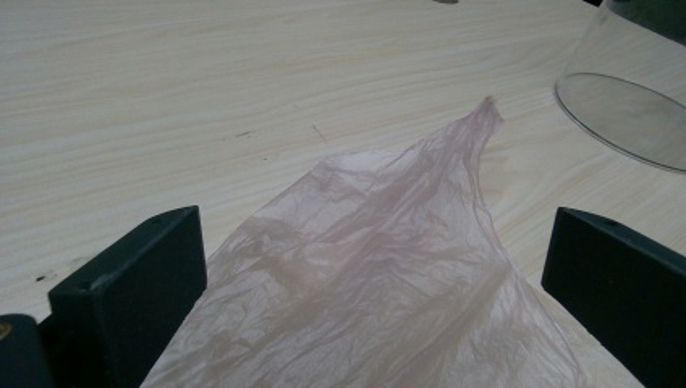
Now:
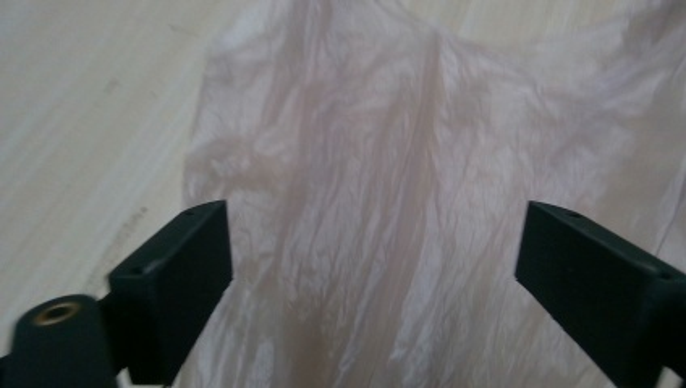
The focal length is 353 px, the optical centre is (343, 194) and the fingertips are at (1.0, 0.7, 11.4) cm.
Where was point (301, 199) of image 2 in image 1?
[309, 318]
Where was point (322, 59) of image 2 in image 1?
[404, 221]
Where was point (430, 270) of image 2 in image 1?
out of view
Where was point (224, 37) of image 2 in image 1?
[343, 156]
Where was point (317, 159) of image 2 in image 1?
[346, 295]
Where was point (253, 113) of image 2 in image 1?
[323, 222]
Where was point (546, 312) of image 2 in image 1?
out of view
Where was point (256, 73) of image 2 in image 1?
[347, 196]
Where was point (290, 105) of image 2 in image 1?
[355, 237]
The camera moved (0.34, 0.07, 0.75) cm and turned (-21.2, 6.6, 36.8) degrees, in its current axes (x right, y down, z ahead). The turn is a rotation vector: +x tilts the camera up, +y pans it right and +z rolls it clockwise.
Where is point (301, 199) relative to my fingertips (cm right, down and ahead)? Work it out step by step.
In image 1: (309, 318)
Lens distortion: small
Corrected for the turn = (309, 318) rotated by (21.2, -6.6, -36.8) degrees = (311, 199)
Disparity in x = 311 - 301 = 10 px
Pixels from centre = 311 - 343 = -32 px
Depth = (focal length · move right - pixels from centre · move ahead) / disparity = (353 · 0.34 - (-32) · 0.75) / 10 = (120.02 - (-24)) / 10 = 144.02 / 10 = 14.4 cm
Right of the camera = (x - centre x) · depth / focal length = (301 - 343) · 14.4 / 353 = -1.7 cm
Down from the camera = (y - centre y) · depth / focal length = (199 - 194) · 14.4 / 353 = 0.2 cm
Offset = (right, down, depth) - fingertips = (-1.7, 0.2, 14.4) - (1.0, 0.7, 11.4) = (-2.7, -0.5, 3.0) cm
Between the fingers? no
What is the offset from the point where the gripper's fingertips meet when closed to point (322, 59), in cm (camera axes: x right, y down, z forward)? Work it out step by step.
In image 1: (404, 221)
Lens distortion: small
Corrected for the turn = (404, 221) rotated by (21.2, -6.6, -36.8) degrees = (329, 65)
Disparity in x = 329 - 322 = 7 px, too small to triangulate
Depth ≈ 17.8 cm
Right of the camera = (x - centre x) · depth / focal length = (322 - 343) · 17.8 / 353 = -1.1 cm
Down from the camera = (y - centre y) · depth / focal length = (59 - 194) · 17.8 / 353 = -6.8 cm
Offset = (right, down, depth) - fingertips = (-1.1, -6.8, 17.8) - (1.0, 0.7, 11.4) = (-2.1, -7.5, 6.4) cm
Between the fingers? no
